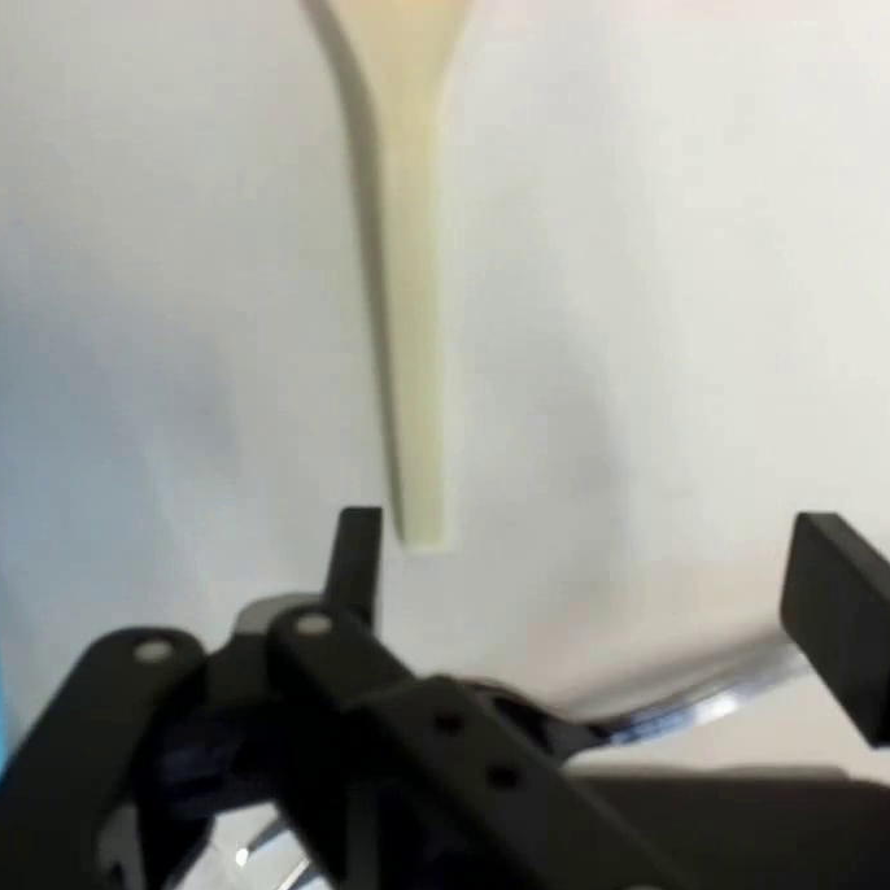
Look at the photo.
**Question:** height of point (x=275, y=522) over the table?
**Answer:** around 0.000 meters

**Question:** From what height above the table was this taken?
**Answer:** around 0.182 meters

